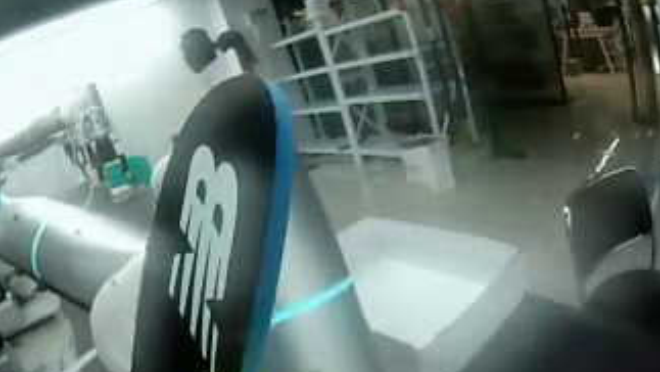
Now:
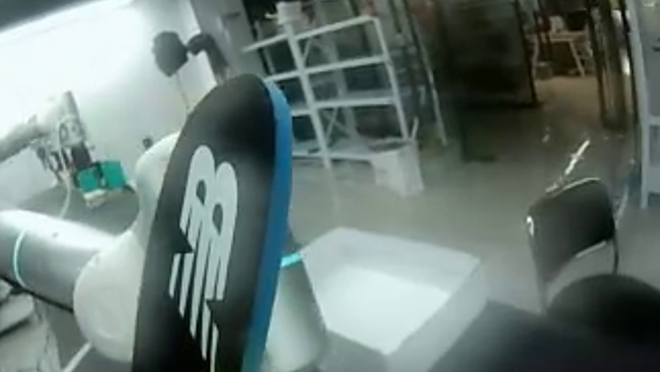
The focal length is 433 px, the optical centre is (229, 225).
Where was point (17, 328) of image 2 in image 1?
[41, 324]
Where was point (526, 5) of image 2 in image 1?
[554, 0]
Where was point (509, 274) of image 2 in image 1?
[548, 266]
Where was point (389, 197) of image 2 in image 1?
[420, 193]
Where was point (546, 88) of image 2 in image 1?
[576, 85]
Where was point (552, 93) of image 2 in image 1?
[582, 89]
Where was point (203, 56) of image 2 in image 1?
[232, 52]
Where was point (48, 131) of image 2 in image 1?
[71, 123]
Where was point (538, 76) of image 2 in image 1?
[567, 72]
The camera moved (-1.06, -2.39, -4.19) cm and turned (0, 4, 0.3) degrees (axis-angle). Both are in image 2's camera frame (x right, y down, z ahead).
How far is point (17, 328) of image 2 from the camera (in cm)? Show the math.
In image 1: (41, 324)
Lens distortion: too large to triangulate
Estimated depth ≈ 309.7 cm
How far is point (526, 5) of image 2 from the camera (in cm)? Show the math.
In image 1: (554, 0)
Lens distortion: too large to triangulate
Estimated depth ≈ 393.2 cm
